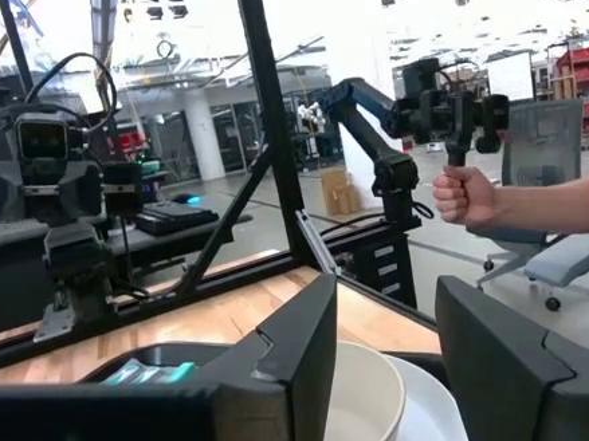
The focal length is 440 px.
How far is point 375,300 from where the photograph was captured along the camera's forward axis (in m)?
0.60

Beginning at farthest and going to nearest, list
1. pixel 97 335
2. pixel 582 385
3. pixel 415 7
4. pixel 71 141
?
pixel 415 7, pixel 97 335, pixel 71 141, pixel 582 385

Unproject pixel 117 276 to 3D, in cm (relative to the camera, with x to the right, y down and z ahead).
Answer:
(-28.3, 9.1, 74.1)

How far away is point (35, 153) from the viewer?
1.601ft

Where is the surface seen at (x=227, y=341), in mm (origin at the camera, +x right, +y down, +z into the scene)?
(-87, 160, 593)

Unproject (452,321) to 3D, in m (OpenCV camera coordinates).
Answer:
(0.033, 0.021, 0.088)

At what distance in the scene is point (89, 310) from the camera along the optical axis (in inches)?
27.30

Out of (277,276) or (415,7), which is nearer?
(277,276)

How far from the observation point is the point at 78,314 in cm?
68.9

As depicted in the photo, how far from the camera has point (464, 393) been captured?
0.272ft

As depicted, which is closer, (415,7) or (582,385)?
(582,385)

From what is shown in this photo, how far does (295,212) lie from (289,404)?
726 mm

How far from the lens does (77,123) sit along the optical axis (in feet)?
1.66

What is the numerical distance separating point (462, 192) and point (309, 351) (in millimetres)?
583

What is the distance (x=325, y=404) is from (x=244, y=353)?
0.03 m

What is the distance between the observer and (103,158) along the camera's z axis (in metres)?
0.52

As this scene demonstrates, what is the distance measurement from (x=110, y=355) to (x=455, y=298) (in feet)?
2.06

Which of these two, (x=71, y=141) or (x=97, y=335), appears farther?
(x=97, y=335)

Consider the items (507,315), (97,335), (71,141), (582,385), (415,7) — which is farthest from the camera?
(415,7)

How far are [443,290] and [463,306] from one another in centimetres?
1.2

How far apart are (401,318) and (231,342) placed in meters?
0.23

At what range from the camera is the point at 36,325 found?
74.6 cm

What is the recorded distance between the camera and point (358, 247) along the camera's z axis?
842mm
